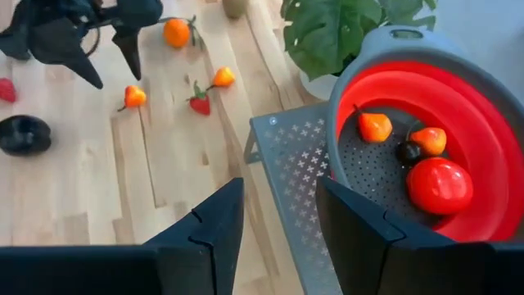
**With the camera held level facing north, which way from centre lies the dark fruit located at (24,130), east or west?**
west

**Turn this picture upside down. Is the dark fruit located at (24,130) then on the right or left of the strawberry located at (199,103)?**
right

